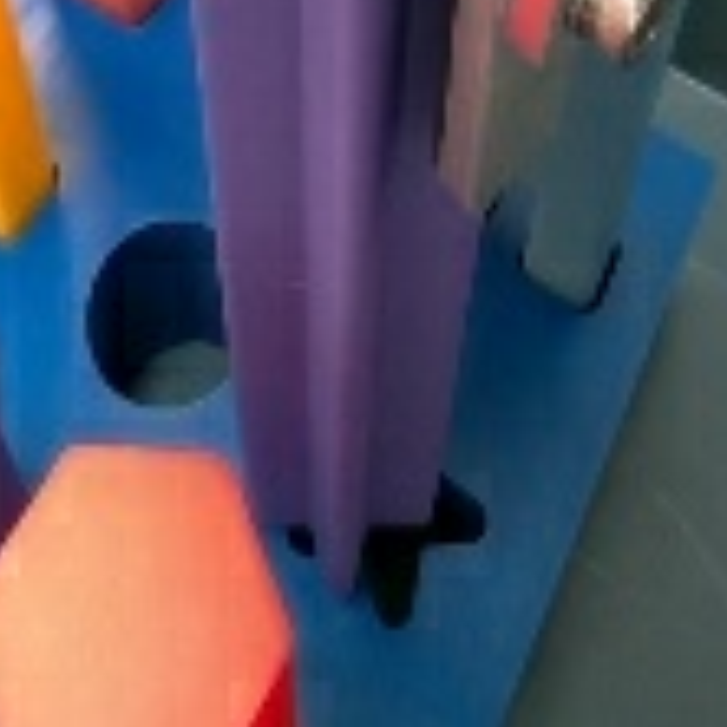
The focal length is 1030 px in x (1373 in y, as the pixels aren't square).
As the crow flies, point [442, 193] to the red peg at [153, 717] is 66 millimeters.
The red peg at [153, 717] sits 124 millimeters from the camera.
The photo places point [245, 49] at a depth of 131 millimeters.
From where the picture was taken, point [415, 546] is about 239 millimeters away.
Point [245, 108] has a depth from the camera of 139 millimeters.
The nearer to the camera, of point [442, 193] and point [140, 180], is point [442, 193].
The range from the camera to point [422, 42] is 126 millimeters.
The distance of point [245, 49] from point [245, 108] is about 9 millimeters.
